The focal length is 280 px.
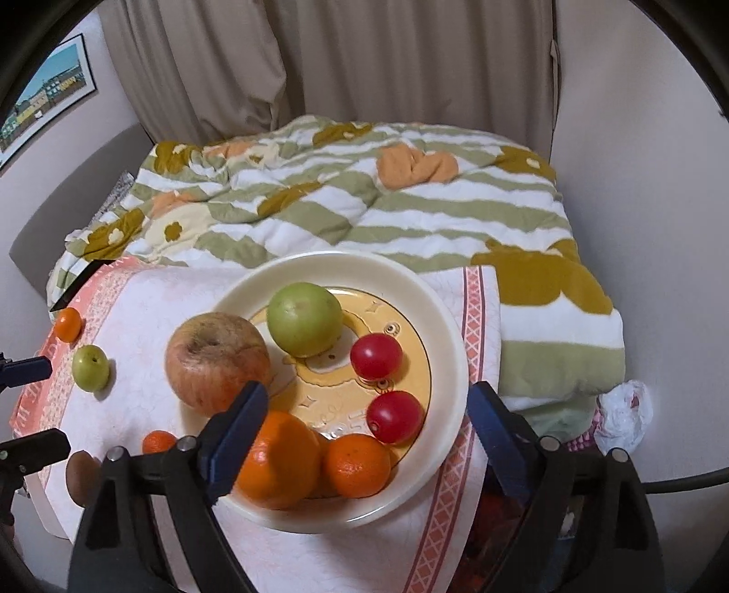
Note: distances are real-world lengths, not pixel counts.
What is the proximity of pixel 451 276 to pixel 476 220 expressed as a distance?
1.183ft

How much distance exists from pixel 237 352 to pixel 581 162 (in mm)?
996

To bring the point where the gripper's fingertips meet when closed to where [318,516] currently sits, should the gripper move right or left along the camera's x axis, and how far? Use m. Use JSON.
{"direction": "left", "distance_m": 0.026}

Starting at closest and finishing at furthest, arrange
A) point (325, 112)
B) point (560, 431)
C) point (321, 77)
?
point (560, 431)
point (321, 77)
point (325, 112)

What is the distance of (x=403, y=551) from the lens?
0.385 ft

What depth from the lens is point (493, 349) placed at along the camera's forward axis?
0.18m

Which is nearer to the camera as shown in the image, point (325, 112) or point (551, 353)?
point (551, 353)

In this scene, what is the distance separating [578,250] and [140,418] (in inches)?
41.46

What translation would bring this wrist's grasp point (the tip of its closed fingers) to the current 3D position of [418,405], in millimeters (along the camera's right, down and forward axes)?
(29, 18, 24)

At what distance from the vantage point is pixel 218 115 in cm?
97.0

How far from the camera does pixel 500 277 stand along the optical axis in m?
0.35

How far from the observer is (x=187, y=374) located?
12.8cm

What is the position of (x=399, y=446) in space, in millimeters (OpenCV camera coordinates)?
(20, 81, 153)

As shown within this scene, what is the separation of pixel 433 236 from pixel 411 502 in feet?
1.38

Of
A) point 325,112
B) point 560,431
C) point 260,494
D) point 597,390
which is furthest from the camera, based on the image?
point 325,112

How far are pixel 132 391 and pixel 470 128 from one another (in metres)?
1.36

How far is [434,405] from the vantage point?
0.522 feet

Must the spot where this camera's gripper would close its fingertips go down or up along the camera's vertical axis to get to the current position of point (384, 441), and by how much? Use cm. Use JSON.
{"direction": "down", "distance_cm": 3.6}

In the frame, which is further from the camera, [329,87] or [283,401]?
[329,87]

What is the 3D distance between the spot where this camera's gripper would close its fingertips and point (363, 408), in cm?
5.0

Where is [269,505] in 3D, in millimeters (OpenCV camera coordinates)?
(-50, 99, 112)

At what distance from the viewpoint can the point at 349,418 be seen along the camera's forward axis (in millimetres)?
169

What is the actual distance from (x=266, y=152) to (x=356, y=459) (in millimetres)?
1056

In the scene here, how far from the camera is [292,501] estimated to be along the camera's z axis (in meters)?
0.11

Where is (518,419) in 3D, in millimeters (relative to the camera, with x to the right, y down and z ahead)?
(50, 35, 76)

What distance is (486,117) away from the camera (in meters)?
0.91

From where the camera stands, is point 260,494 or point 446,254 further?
point 446,254
